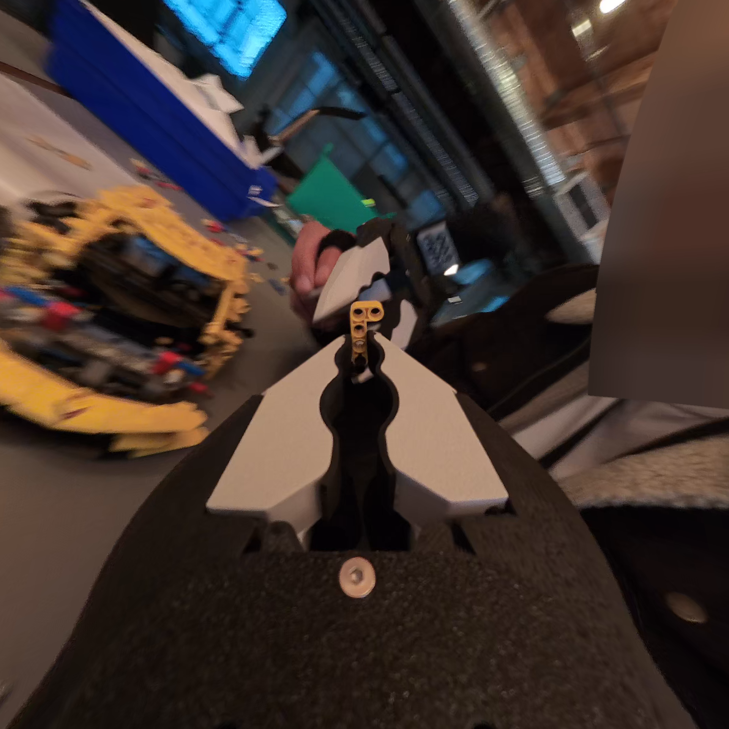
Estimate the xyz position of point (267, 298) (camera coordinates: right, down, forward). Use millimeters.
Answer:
(-135, -92, 427)

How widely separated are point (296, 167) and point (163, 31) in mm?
1995

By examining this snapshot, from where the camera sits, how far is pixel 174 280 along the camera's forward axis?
22.1 cm

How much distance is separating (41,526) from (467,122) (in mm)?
5933

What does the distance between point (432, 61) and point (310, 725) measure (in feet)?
19.524

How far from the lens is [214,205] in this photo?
1.632ft

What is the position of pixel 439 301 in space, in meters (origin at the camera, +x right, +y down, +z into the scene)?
(0.365, -0.308, 1.498)

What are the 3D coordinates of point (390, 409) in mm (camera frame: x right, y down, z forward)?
(8, 15, 101)

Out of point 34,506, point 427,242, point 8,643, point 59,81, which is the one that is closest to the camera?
point 8,643

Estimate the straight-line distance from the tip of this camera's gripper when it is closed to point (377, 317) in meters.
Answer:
0.015

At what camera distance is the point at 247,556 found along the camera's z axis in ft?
0.172

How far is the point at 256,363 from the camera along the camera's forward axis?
0.295 metres

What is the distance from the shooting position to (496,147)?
4.504m

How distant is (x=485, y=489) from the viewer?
6.8cm

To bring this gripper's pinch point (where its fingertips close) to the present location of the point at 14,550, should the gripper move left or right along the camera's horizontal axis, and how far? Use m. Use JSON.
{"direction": "left", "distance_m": 0.121}

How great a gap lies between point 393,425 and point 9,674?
0.437 feet

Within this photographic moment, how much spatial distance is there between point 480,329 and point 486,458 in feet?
1.171

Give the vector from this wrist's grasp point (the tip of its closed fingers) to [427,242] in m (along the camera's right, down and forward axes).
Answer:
(0.056, -0.094, 0.119)

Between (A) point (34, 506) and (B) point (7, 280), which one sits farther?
(B) point (7, 280)

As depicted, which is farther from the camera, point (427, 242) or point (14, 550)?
point (427, 242)

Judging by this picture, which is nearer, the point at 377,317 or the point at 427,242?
the point at 377,317

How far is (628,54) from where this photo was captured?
2616mm

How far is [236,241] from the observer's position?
1.637 ft

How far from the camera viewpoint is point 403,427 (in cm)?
8.3

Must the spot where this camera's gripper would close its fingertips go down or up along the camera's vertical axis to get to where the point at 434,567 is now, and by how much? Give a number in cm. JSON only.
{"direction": "down", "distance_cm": 4.8}

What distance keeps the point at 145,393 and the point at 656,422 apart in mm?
339

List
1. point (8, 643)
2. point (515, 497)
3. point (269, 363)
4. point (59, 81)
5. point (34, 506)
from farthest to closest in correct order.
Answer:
point (59, 81), point (269, 363), point (34, 506), point (8, 643), point (515, 497)
